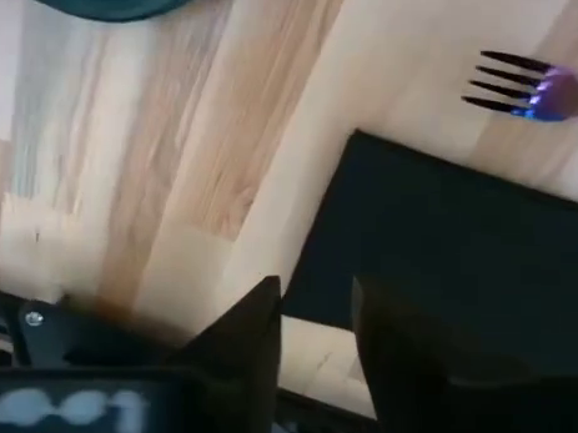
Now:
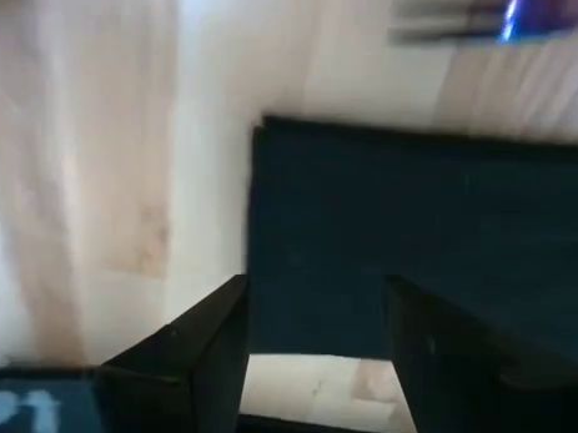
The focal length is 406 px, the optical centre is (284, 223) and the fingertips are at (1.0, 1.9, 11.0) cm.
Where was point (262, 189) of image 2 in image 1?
[338, 183]
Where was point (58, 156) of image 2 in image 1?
[190, 128]
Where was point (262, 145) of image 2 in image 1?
[349, 151]
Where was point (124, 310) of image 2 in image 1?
[186, 263]
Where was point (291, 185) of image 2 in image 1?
[363, 184]
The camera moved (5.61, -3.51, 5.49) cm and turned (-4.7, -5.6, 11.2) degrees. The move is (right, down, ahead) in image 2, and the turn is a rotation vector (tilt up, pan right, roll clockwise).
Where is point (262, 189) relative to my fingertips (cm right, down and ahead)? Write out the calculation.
Same point in image 1: (338, 183)
Lens distortion: small
Corrected for the turn = (338, 183) rotated by (4.7, 5.6, -11.2) degrees = (367, 134)
Parallax in x = 367 - 262 = 105 px
Pixels from centre = 367 - 284 = 83 px
Depth = (focal length × move right - pixels from centre × move ahead) / parallax = (406 × 5.61 - 83 × 5.49) / 105 = (2277.66 - 455.67) / 105 = 1821.99 / 105 = 17.4 cm
Right of the camera = (x - centre x) × depth / focal length = (262 - 284) × 17.4 / 406 = -0.9 cm
Down from the camera = (y - centre y) × depth / focal length = (189 - 223) × 17.4 / 406 = -1.5 cm
From the fingertips = (right, down, depth) - fingertips = (-0.9, -1.5, 17.4) - (1.0, 1.9, 11.0) = (-1.9, -3.4, 6.4) cm
Would closing now pinch that exact spot? no
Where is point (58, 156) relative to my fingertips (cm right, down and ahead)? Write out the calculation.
Same point in image 1: (190, 128)
Lens distortion: small
Corrected for the turn = (190, 128) rotated by (4.7, 5.6, -11.2) degrees = (209, 111)
Parallax in x = 209 - 58 = 151 px
Pixels from centre = 209 - 284 = -75 px
Depth = (focal length × move right - pixels from centre × move ahead) / parallax = (406 × 5.61 - (-75) × 5.49) / 151 = (2277.66 - (-411.75)) / 151 = 2689.41 / 151 = 17.8 cm
Right of the camera = (x - centre x) × depth / focal length = (58 - 284) × 17.8 / 406 = -9.9 cm
Down from the camera = (y - centre y) × depth / focal length = (156 - 223) × 17.8 / 406 = -2.9 cm
From the fingertips = (right, down, depth) - fingertips = (-9.9, -2.9, 17.8) - (1.0, 1.9, 11.0) = (-10.9, -4.8, 6.8) cm
Would closing now pinch that exact spot? no
